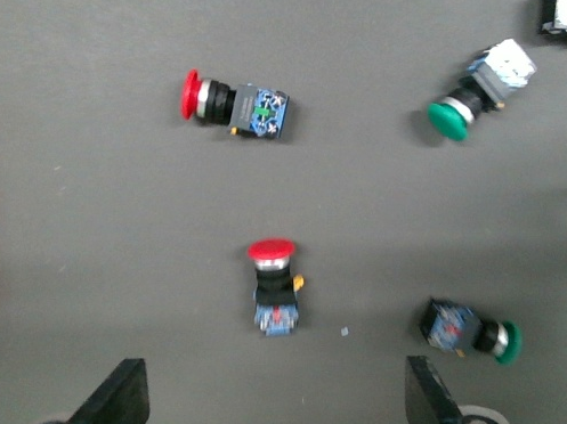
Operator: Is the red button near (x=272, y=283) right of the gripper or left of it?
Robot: left
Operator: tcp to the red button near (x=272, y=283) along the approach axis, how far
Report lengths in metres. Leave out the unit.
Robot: 0.198
